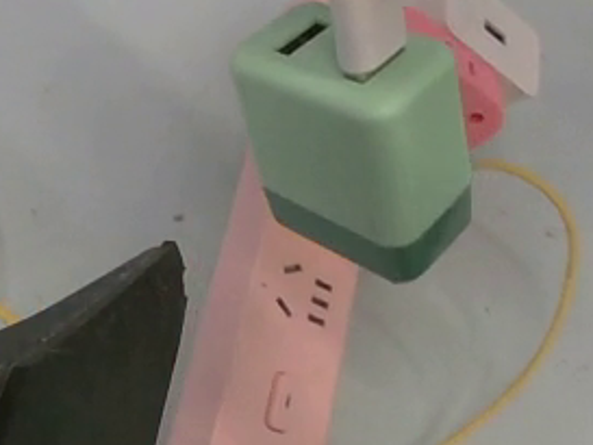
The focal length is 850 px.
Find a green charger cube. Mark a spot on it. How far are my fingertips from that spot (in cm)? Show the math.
Where the fingertips would meet: at (408, 256), depth ≈ 14.9 cm
Green charger cube: at (363, 161), depth ≈ 15.0 cm
Ahead = object depth - fingertip depth = 15.0 - 14.9 = 0.1 cm
Right of the fingertips ≈ -0.8 cm
Down from the fingertips ≈ -1.7 cm
Straight-line distance = √(ahead² + right² + down²) = √(0.1² + (-0.8)² + (-1.7)²) = 1.9 cm
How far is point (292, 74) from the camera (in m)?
0.150
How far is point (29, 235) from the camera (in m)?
0.327
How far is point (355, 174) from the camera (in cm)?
15.4
